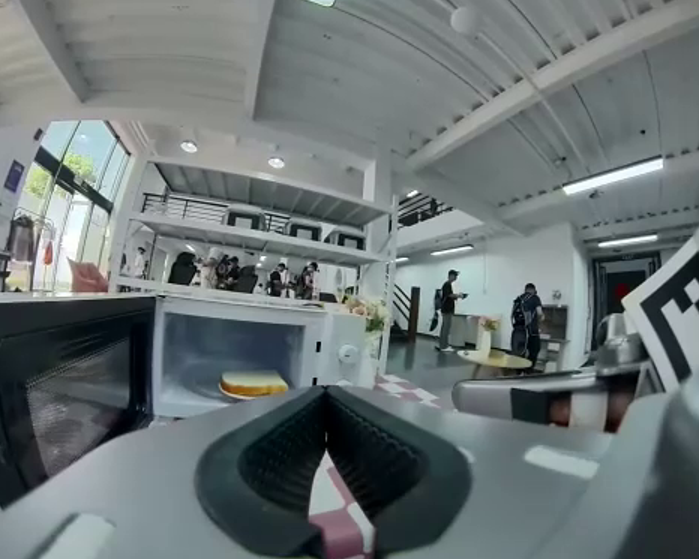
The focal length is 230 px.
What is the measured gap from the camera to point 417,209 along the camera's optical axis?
16.676 ft

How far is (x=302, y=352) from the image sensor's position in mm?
449

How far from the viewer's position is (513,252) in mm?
3963

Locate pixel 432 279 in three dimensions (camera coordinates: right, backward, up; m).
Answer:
(2.018, -5.344, 0.000)

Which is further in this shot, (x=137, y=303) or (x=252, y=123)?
(x=252, y=123)

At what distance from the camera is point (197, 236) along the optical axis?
1476mm

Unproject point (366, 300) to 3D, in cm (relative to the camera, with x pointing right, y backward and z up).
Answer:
(5.0, -64.5, -6.0)

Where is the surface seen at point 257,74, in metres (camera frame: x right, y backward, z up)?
(-0.693, -1.313, 1.623)

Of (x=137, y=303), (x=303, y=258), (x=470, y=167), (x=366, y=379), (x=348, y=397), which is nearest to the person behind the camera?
(x=348, y=397)

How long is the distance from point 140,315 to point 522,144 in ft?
10.429

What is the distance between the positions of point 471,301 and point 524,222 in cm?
192.3

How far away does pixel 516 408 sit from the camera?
103 mm

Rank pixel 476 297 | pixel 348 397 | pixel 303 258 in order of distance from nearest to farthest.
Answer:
pixel 348 397
pixel 303 258
pixel 476 297

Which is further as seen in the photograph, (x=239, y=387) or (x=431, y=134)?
(x=431, y=134)

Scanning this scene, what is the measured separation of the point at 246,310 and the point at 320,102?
2.288 meters

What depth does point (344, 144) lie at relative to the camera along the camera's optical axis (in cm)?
222.3

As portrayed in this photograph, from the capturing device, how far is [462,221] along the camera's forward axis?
12.771 feet

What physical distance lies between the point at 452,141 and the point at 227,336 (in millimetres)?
2475

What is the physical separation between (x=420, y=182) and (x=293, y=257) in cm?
187.9

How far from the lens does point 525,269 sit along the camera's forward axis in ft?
12.262

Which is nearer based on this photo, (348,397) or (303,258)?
(348,397)

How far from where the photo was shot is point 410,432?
64 mm

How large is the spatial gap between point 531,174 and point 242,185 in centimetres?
337.9
